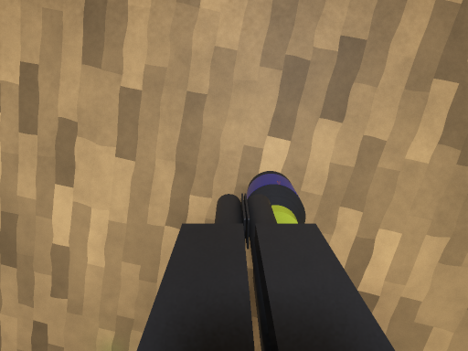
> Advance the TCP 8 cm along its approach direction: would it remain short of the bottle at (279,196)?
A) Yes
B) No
B)
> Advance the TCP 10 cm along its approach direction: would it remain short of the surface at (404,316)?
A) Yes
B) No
B)
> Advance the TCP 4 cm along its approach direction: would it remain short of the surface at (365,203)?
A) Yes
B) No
A)
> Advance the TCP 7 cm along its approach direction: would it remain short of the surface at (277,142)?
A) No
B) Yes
B)
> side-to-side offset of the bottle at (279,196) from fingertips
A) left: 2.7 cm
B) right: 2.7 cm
B)
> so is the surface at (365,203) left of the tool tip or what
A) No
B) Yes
A)
